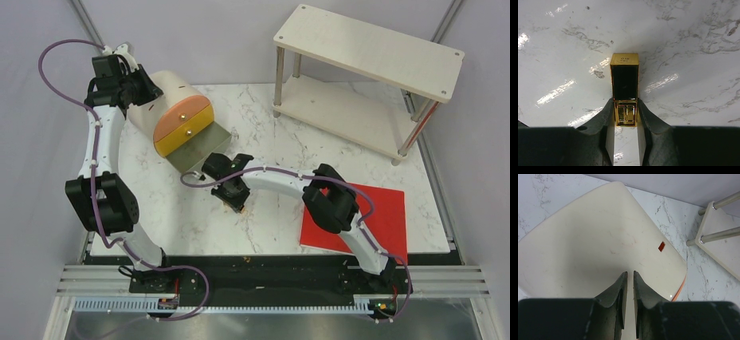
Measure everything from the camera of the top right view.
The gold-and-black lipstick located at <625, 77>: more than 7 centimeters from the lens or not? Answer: Yes.
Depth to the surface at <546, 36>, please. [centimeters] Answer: ~11.5 centimeters.
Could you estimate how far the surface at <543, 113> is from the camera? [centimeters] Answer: ~17.1 centimeters.
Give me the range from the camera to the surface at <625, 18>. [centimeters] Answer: ~10.6 centimeters.
